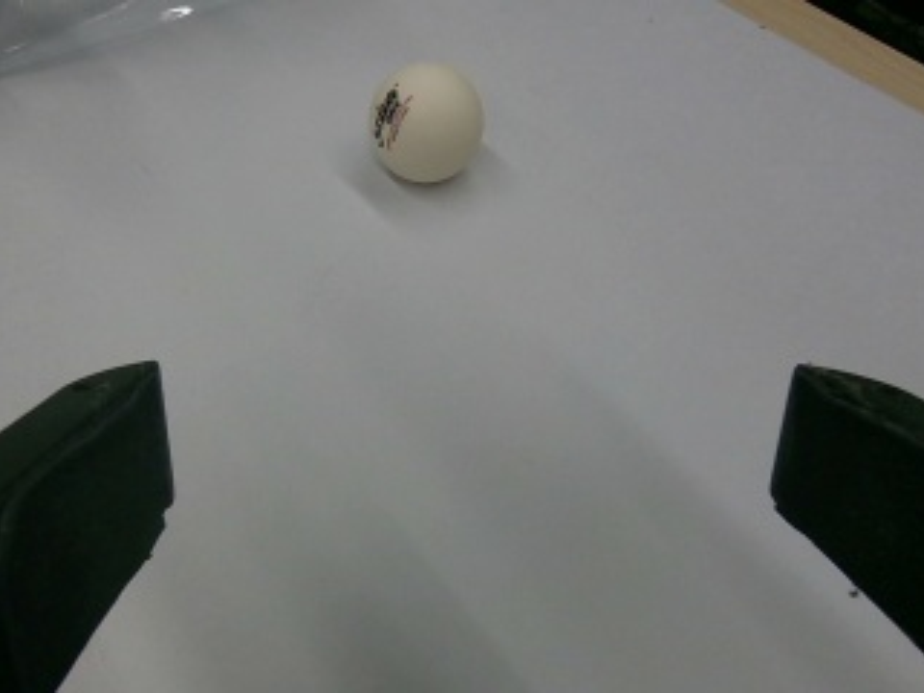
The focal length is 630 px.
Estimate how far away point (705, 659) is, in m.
0.15
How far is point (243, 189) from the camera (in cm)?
21.8
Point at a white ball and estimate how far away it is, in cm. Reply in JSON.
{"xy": [425, 122], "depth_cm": 20.1}
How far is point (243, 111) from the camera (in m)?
0.24
